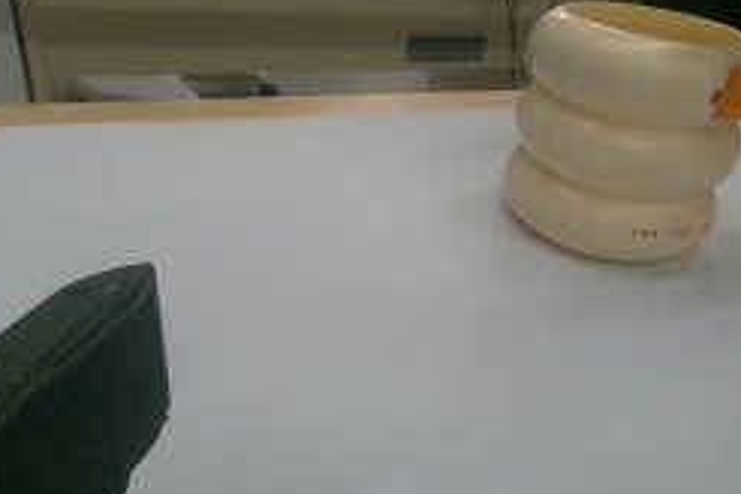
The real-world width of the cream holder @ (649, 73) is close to 3.8 inches.
